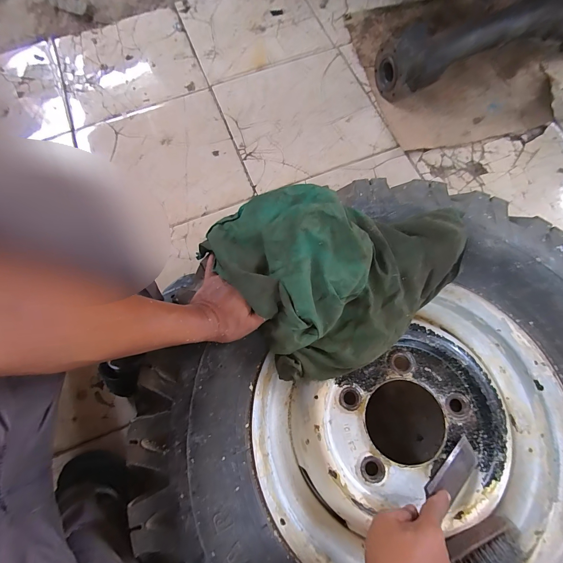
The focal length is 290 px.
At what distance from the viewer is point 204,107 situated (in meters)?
0.845

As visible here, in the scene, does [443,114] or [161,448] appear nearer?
[161,448]

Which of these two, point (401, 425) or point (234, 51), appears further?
point (234, 51)

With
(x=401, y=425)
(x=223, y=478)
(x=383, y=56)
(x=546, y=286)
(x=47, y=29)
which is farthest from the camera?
(x=47, y=29)

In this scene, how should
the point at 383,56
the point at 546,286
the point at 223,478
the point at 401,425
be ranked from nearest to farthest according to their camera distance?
the point at 223,478, the point at 546,286, the point at 401,425, the point at 383,56

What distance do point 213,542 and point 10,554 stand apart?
0.193 meters

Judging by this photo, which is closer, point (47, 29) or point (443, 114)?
point (443, 114)

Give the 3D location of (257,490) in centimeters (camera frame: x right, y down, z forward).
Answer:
(-3.2, 27.7, 37.4)

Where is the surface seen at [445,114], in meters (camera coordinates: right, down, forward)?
(0.441, -0.448, 0.805)

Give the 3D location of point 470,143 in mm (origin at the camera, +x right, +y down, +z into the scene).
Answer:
(495, -359, 778)

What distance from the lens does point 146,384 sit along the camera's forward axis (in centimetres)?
40.5

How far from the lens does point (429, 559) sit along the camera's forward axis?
265 mm

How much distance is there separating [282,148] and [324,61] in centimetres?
34.2

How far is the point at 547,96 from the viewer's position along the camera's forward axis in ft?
2.635

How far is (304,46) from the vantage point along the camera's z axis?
89.7 cm

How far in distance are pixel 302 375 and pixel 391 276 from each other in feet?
0.643

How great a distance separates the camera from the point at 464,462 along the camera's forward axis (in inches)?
15.30

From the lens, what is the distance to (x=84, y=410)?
0.585m

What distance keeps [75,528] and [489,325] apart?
2.174ft

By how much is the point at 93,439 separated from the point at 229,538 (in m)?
0.389

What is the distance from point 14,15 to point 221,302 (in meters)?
1.399

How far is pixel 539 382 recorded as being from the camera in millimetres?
421

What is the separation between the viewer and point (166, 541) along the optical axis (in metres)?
0.343
